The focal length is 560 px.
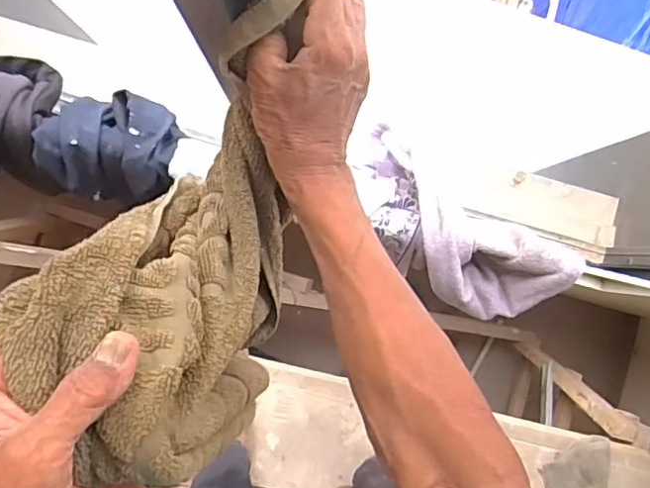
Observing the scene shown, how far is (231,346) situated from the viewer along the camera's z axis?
34.0 cm

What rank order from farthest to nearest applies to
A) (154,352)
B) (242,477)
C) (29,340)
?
(242,477) → (154,352) → (29,340)

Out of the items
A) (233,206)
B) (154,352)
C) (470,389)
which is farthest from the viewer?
(233,206)

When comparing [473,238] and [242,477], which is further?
[242,477]

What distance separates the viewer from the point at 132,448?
0.286 meters

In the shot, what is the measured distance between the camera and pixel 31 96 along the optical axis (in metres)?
0.915

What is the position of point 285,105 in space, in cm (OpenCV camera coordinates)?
(-2.3, -8.4, 34.6)

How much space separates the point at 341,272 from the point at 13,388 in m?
0.179

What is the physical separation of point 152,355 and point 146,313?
0.080 feet

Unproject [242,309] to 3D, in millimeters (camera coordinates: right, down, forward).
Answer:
(-51, 42, 369)

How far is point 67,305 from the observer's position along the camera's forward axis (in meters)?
0.282

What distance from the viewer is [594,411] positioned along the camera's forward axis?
1.295 m

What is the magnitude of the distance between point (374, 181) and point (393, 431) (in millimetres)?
642

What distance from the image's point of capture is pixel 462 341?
2.043m

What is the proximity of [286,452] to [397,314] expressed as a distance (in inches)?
34.68

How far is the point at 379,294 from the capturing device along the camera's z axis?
1.145 ft

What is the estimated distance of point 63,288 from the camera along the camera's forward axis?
0.284 meters

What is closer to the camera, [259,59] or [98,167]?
[259,59]

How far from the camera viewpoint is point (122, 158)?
3.005ft

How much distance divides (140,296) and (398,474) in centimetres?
18.1

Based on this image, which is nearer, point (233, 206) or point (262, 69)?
point (262, 69)

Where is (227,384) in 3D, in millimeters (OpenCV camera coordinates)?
(-71, 104, 429)

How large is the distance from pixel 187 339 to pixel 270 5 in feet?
0.634
